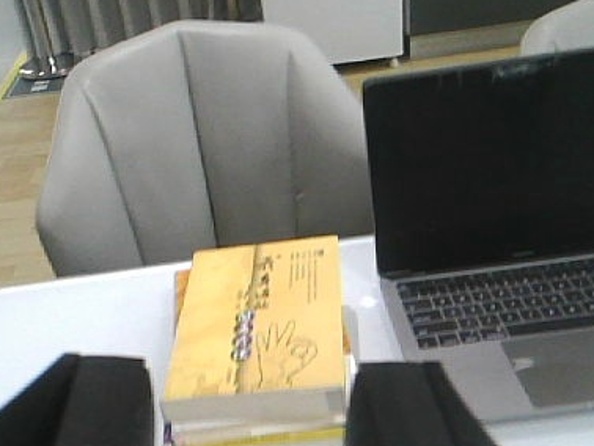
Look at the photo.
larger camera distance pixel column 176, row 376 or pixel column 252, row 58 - pixel column 252, row 58
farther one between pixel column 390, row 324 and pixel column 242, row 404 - pixel column 390, row 324
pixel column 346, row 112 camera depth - 1051 millimeters
